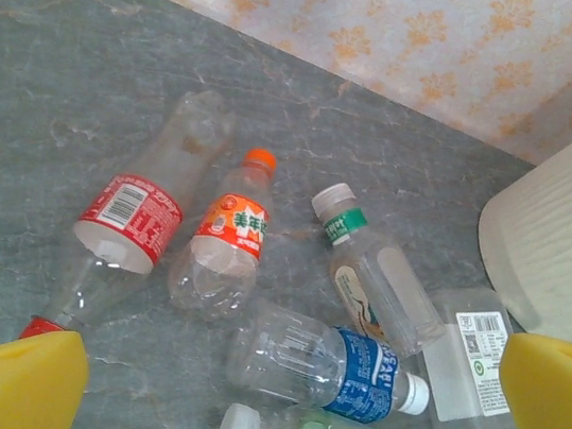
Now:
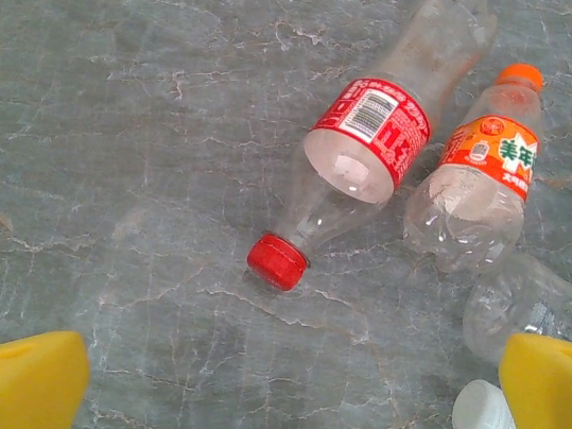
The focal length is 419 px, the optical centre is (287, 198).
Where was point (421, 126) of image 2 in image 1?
[171, 209]
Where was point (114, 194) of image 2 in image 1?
out of view
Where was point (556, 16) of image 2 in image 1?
[295, 105]
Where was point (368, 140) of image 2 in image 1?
[122, 227]
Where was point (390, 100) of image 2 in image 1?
[140, 192]
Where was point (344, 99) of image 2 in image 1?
[104, 192]
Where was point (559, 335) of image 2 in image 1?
[278, 353]
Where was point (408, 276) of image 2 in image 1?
[180, 330]
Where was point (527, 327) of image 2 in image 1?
[256, 352]
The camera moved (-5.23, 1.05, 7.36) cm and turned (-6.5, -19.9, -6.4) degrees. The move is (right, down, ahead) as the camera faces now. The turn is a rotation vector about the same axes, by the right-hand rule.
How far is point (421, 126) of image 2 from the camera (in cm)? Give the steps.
Match in image 1: (171, 209)
Lens distortion: small
Without the rotation = (171, 209) rotated by (6.5, 19.9, 6.4) degrees = (321, 157)
Shift in x = 321 − 421 = -100 px
Pixels from centre = 321 − 287 = 34 px
Depth = (focal length × move right − pixels from centre × move ahead) ÷ shift = (419 × (-5.23) − 34 × 7.36) ÷ (-100) = (-2191.37 − 250.24) ÷ (-100) = -2441.61 ÷ (-100) = 24.4 cm
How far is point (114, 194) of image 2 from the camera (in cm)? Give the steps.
Match in image 1: out of view, so can't triangulate
Estimated depth ≈ 25.4 cm
